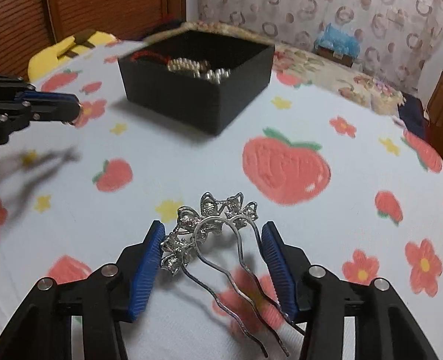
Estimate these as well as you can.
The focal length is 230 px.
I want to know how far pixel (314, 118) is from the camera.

9.2 in

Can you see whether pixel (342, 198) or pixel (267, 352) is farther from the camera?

pixel (342, 198)

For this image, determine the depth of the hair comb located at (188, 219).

5.1 in

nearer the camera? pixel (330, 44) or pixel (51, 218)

pixel (51, 218)

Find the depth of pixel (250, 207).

5.4 in

